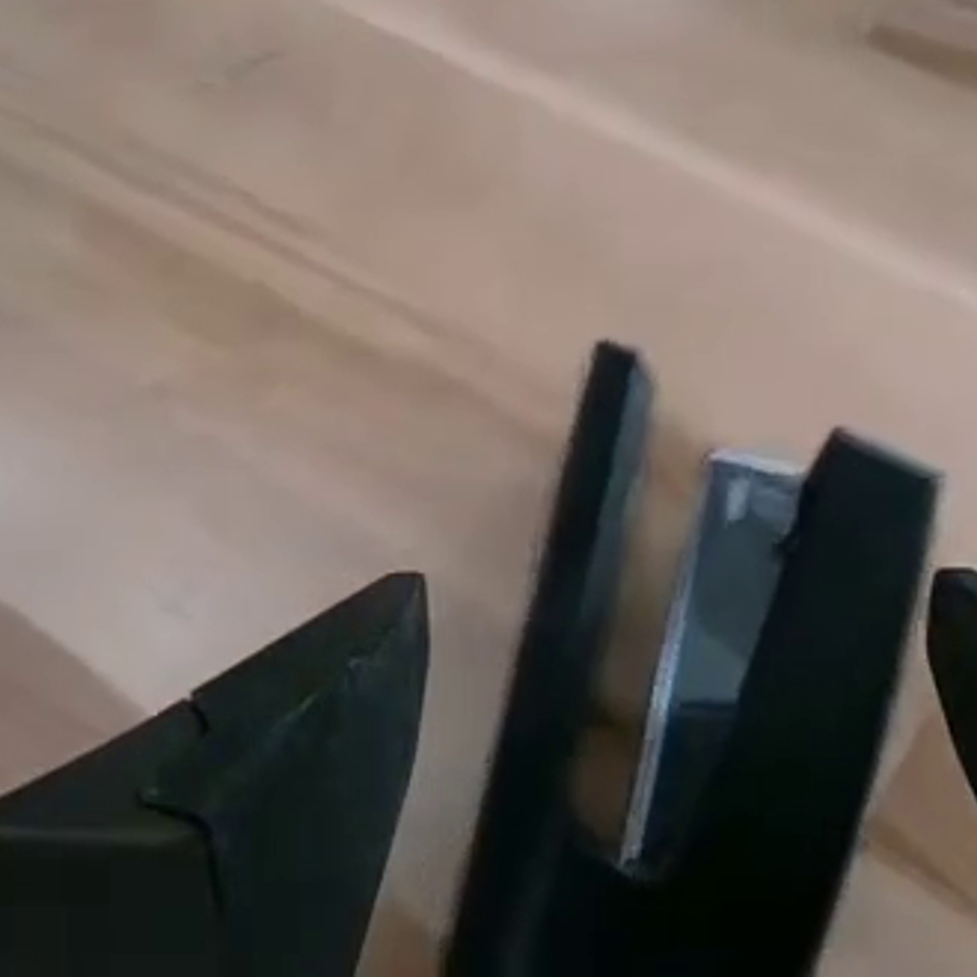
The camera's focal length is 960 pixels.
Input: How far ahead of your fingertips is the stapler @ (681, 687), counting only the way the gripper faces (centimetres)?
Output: 1.6 cm
